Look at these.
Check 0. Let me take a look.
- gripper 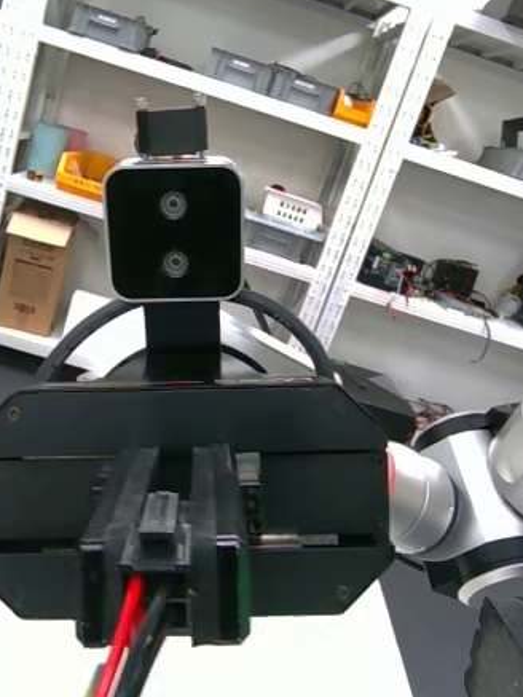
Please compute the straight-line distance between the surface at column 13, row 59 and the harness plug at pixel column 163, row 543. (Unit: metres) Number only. 2.46
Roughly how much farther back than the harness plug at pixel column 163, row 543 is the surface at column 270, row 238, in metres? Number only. 2.44
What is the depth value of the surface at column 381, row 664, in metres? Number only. 0.76
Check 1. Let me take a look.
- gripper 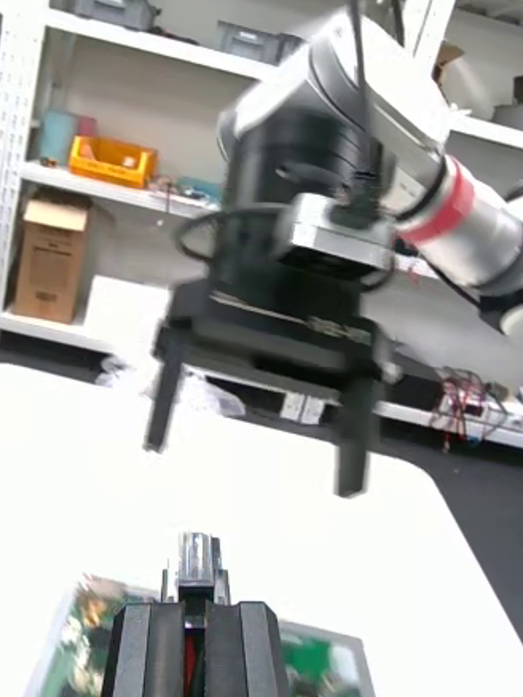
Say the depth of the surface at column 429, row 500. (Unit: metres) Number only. 0.93
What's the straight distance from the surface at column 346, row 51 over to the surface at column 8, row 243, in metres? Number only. 2.29
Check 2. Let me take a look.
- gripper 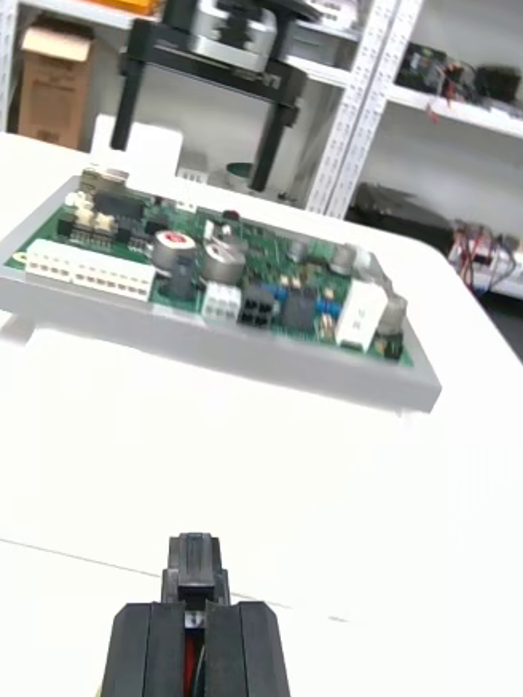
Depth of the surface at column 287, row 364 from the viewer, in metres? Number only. 0.26
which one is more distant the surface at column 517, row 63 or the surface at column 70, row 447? surface at column 517, row 63
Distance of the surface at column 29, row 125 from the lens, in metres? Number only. 2.36
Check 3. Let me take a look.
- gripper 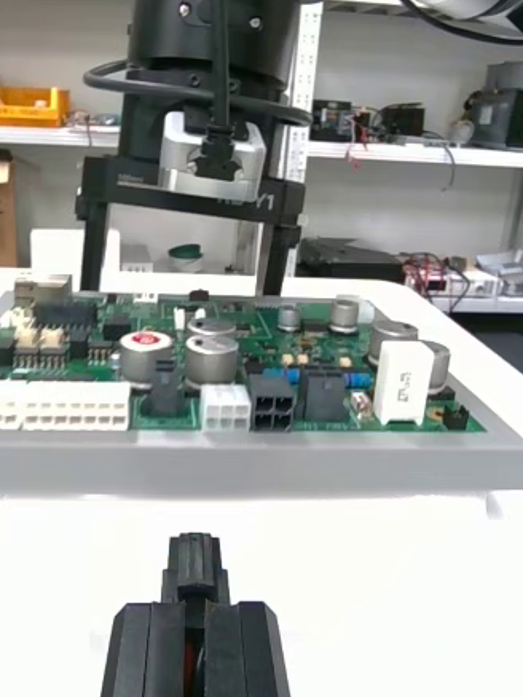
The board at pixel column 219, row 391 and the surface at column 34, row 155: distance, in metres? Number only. 2.58
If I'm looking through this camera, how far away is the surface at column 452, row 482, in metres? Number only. 0.20
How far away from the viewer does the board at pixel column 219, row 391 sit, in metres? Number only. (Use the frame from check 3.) 0.21
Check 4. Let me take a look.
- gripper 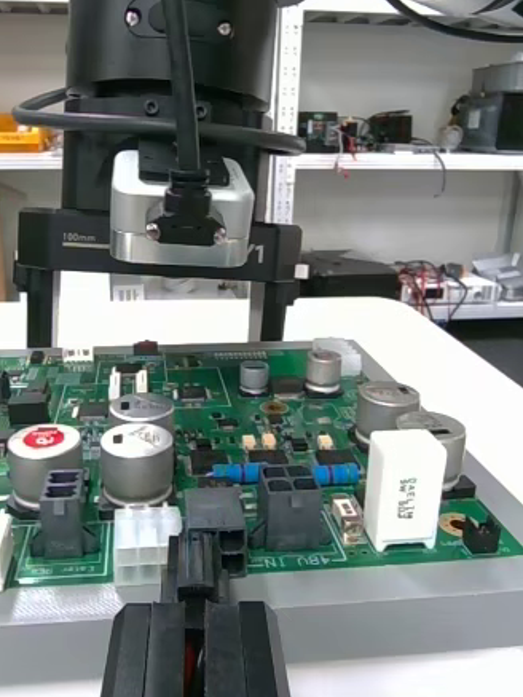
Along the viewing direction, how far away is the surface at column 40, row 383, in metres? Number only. 0.22
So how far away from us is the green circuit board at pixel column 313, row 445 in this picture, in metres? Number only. 0.19
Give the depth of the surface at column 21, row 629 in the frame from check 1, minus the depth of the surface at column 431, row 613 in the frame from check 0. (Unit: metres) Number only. -1.52
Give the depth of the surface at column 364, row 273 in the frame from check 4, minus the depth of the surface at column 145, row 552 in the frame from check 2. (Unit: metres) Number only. 2.25
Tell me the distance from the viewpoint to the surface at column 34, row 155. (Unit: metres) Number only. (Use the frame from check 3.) 2.48
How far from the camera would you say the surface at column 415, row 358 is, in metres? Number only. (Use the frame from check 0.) 2.97
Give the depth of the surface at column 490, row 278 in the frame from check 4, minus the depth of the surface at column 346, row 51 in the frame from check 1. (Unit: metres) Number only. 2.45
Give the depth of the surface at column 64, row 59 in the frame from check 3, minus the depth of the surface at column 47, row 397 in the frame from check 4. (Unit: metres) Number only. 2.24
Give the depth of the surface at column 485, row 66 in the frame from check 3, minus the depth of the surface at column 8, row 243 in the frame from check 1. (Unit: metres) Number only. 0.46
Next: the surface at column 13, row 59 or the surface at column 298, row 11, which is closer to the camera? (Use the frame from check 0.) surface at column 13, row 59
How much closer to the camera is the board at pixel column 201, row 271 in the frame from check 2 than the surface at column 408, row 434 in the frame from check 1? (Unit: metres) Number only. 2.54
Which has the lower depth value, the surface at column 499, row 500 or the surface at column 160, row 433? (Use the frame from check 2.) surface at column 160, row 433
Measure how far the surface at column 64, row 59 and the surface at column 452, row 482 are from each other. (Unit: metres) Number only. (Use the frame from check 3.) 2.69
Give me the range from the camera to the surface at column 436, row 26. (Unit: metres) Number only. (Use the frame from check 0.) 2.22
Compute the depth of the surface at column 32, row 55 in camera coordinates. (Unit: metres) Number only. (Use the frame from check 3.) 2.42
